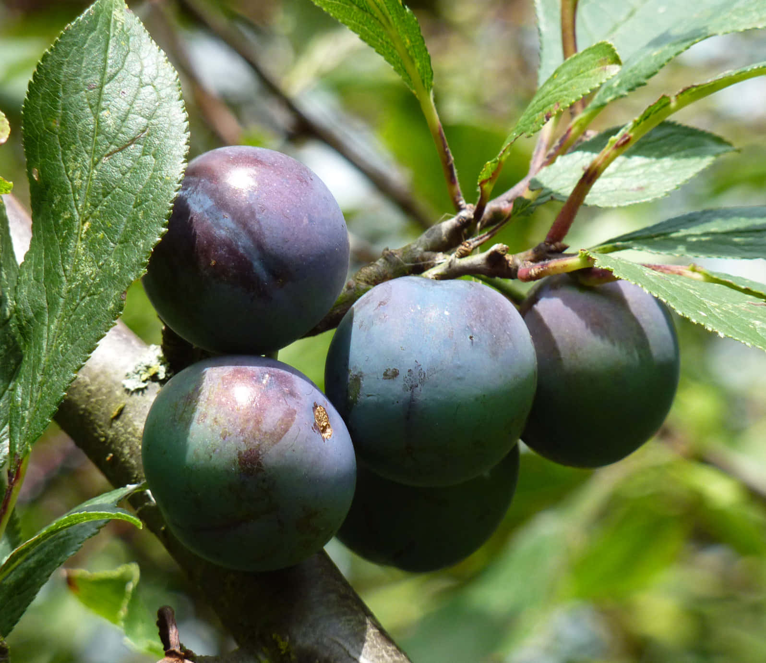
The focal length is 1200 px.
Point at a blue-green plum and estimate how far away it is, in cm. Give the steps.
Location: (432, 378)
Endpoints: (413, 276), (447, 484)
Apparent size = √((447 − 413)² + (484 − 276)²) = 211 px
True size ≈ 2.6 cm
Distance from the camera = focal length × true size ÷ apparent size = 1200 × 2.6 ÷ 211 = 14.8 cm
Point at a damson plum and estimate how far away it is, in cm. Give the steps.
Location: (247, 462)
Endpoints: (175, 374), (319, 548)
Apparent size = √((319 − 175)² + (548 − 374)²) = 226 px
True size ≈ 2.6 cm
Distance from the camera = focal length × true size ÷ apparent size = 1200 × 2.6 ÷ 226 = 13.8 cm
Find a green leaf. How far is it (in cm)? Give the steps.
Location: (636, 165)
Endpoints: (533, 183), (731, 145)
Apparent size = √((731 − 533)² + (183 − 145)²) = 202 px
True size ≈ 3.1 cm
Distance from the camera = focal length × true size ÷ apparent size = 1200 × 3.1 ÷ 202 = 18.4 cm
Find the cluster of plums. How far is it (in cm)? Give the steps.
Location: (380, 381)
Endpoints: (165, 324), (663, 419)
Apparent size = √((663 − 165)² + (419 − 324)²) = 507 px
True size ≈ 6.2 cm
Distance from the camera = focal length × true size ÷ apparent size = 1200 × 6.2 ÷ 507 = 14.7 cm
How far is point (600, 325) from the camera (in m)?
0.16
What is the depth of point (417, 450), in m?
0.15
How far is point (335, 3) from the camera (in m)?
0.16
